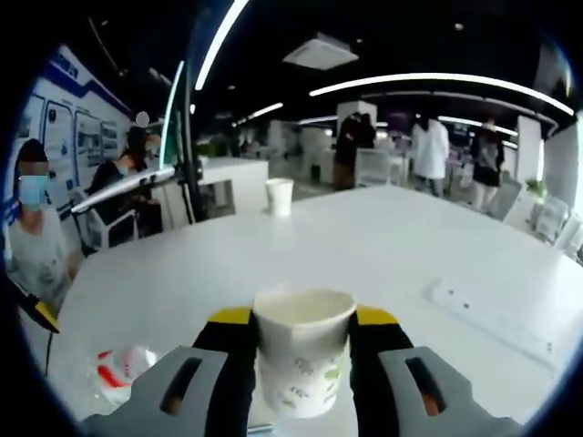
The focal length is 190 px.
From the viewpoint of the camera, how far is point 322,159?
13.590ft

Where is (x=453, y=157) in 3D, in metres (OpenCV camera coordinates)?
(2.428, -1.021, 2.234)

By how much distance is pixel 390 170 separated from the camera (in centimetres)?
223.2

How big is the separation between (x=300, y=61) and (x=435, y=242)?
339.3 cm

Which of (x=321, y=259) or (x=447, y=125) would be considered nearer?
(x=321, y=259)

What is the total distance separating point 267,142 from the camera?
4202 mm

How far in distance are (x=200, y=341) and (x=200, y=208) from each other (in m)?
0.55

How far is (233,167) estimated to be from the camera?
1675 mm

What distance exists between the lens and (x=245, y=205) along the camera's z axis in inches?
73.19

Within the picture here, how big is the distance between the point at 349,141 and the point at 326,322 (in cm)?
322.2

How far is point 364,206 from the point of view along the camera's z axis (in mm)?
544

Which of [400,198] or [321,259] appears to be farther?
[400,198]

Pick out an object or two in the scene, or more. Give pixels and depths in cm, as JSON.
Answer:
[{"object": "paper cup", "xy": [304, 360], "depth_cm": 7.7}]

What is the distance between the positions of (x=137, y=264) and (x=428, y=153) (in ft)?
6.94

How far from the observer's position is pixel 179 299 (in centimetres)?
20.4

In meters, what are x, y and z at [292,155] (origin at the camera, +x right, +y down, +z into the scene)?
(-0.190, -1.627, 4.503)

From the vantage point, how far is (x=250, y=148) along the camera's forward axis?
4.10 metres

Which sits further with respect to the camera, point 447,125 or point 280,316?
point 447,125
